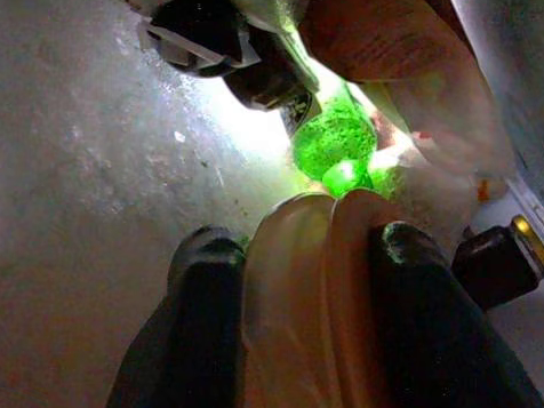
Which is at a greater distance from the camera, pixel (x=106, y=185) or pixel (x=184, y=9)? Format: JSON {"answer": "pixel (x=184, y=9)"}
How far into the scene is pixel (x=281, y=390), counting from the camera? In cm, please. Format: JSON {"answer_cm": 7.2}
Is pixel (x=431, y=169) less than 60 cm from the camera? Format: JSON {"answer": true}
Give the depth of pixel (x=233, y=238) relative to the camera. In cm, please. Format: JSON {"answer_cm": 8.8}
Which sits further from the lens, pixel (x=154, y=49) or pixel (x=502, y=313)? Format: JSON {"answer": "pixel (x=502, y=313)"}
